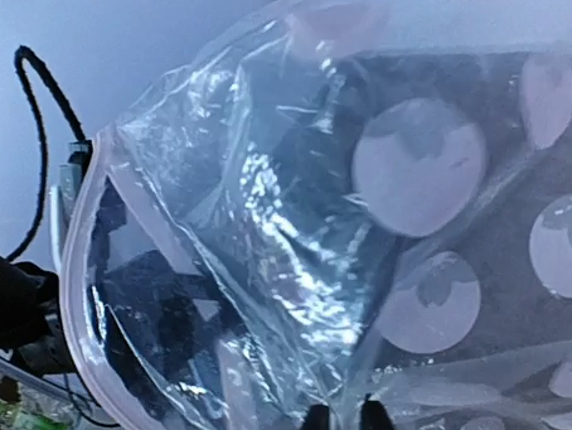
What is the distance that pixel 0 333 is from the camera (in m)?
0.234

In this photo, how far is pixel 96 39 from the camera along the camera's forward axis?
28.34 inches

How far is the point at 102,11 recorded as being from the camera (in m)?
0.709

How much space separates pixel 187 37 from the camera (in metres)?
0.792

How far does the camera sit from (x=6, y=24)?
636 mm

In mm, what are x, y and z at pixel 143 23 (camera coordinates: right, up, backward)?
(-288, 366, -749)

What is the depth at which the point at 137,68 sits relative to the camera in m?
0.769

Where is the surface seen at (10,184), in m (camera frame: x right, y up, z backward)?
(-0.541, 0.051, -0.720)

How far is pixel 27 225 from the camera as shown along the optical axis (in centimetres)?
75.3

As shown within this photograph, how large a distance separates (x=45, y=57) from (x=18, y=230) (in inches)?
13.24

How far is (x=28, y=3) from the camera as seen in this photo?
0.641m

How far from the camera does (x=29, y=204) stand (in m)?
0.746

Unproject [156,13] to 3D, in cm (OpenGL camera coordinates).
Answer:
(-26.4, 38.9, -75.4)
